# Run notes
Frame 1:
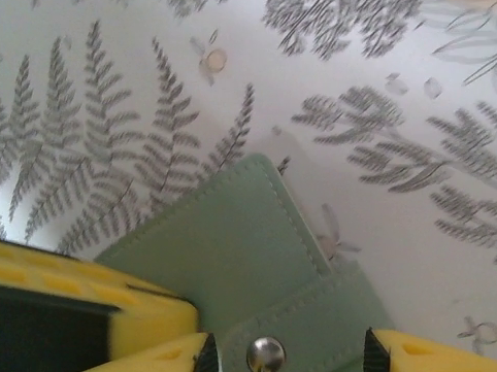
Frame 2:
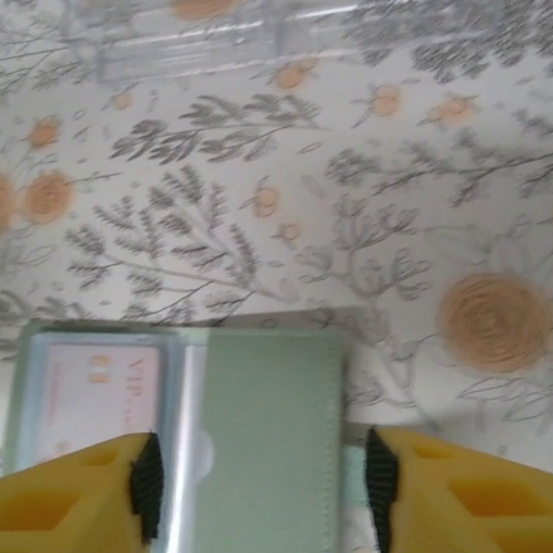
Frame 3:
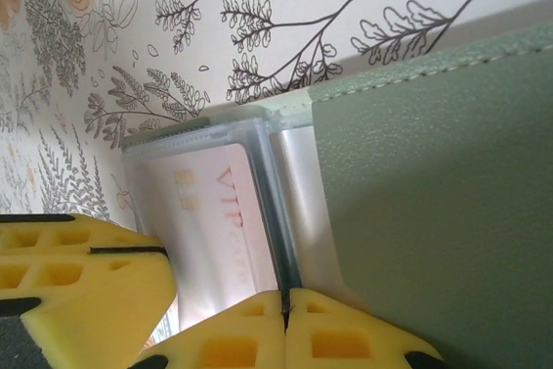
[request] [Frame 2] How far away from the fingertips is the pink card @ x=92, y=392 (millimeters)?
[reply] 147
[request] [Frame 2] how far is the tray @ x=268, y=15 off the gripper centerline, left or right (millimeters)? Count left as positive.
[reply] -5
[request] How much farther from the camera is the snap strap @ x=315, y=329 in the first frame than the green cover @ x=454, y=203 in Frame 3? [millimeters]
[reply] 43
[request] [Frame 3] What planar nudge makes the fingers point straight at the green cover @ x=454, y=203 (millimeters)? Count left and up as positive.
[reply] -27, 39
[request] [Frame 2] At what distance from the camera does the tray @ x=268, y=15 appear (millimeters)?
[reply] 244
